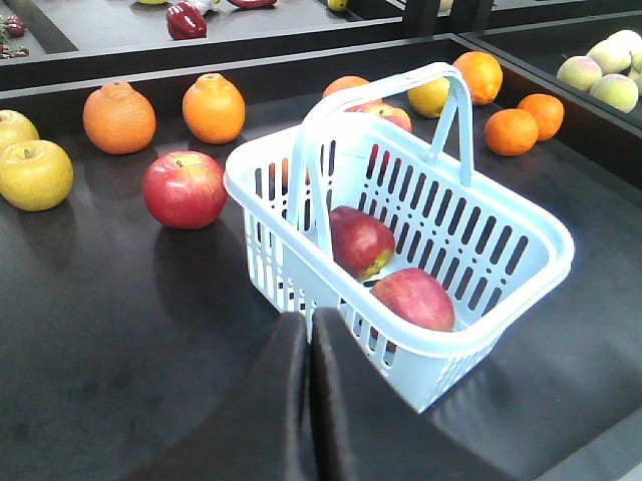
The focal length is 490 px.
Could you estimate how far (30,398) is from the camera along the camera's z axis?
0.415 metres

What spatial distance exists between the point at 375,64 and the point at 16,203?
25.68 inches

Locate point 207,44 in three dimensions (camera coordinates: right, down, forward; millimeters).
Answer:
(-176, -315, 864)

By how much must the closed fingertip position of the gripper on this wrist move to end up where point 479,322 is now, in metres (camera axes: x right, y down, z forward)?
(0.114, 0.035, 0.211)

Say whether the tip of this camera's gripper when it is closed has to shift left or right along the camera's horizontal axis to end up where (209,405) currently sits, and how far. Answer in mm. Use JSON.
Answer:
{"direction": "left", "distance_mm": 85}

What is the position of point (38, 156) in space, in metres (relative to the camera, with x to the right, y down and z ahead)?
(-0.309, -0.078, 0.571)

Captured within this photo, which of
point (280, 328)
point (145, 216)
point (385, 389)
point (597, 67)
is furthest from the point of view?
point (597, 67)

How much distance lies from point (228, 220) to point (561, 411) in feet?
1.318

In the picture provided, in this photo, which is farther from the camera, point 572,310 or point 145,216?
point 145,216

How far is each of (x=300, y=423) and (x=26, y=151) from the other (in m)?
0.610

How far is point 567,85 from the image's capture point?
0.844 metres

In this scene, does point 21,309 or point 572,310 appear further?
point 572,310

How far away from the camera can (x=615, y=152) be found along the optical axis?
0.763 metres

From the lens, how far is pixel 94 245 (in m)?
0.561

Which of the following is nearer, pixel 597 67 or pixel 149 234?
pixel 149 234

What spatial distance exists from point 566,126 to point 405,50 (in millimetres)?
323

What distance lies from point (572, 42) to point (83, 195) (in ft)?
3.682

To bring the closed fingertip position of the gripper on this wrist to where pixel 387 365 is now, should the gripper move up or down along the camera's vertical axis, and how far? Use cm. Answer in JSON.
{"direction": "down", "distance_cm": 8.0}

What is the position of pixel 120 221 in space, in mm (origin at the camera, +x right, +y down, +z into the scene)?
(-225, -3, 595)

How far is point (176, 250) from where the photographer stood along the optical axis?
0.565 m

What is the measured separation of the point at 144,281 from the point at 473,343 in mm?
348

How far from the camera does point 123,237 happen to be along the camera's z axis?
574 millimetres

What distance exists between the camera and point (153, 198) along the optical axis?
54.9 cm

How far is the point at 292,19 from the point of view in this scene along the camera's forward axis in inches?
46.84

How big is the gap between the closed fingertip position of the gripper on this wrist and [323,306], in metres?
0.288

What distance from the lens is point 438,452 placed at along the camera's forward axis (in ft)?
0.208

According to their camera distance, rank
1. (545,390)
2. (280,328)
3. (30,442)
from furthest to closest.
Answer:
(545,390) → (30,442) → (280,328)
